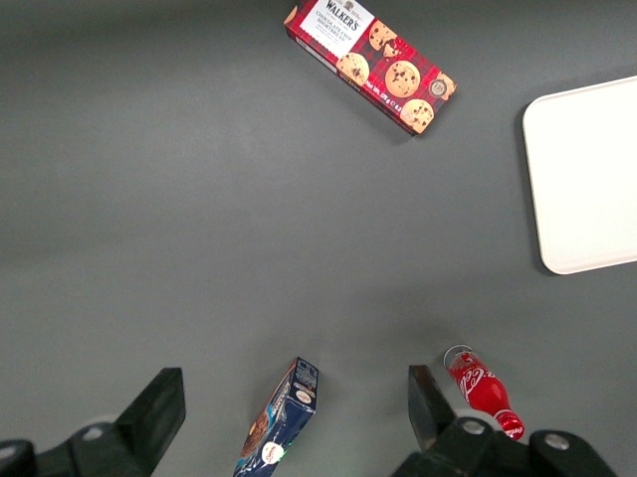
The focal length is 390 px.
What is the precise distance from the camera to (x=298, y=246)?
1.861ft

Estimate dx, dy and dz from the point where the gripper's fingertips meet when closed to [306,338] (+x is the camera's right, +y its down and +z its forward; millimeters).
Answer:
(-11, 94, 433)

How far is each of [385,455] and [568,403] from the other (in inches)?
11.81

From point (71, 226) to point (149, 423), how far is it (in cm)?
54.4

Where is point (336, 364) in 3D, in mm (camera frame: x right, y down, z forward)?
(24, 189, 605)

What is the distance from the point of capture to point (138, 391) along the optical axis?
1.994 ft

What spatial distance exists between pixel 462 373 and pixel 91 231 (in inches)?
22.82

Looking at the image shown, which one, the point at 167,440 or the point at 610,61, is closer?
the point at 167,440

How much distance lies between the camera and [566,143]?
552 mm

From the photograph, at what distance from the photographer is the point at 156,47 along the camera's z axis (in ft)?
1.714

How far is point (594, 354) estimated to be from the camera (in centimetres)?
58.9

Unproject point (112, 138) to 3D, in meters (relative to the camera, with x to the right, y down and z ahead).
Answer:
(-0.293, -0.148, 0.540)

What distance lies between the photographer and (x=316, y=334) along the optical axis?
59.5cm

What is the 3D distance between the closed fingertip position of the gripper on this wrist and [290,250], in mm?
409

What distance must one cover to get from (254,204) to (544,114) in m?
0.431

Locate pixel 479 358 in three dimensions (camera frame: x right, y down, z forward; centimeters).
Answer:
(24.6, 17.9, 59.9)

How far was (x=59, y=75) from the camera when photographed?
0.528m

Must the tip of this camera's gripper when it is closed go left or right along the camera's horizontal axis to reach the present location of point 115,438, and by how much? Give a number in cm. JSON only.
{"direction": "left", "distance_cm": 4.3}

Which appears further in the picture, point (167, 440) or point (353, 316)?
point (353, 316)

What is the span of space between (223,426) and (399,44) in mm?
623

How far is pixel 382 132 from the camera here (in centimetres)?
53.7

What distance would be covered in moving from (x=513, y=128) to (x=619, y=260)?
0.858 ft

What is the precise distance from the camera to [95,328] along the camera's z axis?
586mm

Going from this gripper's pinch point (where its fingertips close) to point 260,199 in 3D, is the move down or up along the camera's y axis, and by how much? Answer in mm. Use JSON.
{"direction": "up", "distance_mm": 116}
